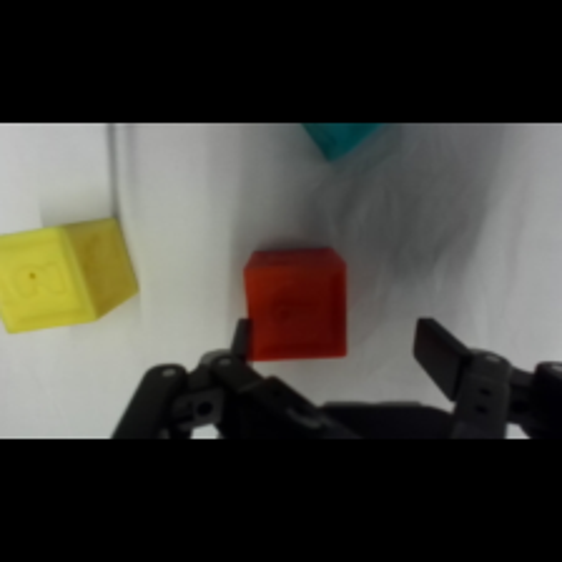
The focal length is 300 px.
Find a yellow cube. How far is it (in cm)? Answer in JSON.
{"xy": [63, 277], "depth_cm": 16.9}
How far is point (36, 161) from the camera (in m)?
0.20
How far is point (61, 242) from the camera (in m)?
0.16
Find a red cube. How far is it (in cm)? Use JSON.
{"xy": [297, 302], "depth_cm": 16.7}
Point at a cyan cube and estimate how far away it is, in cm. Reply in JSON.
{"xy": [344, 136], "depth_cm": 14.3}
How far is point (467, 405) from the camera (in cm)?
8.0
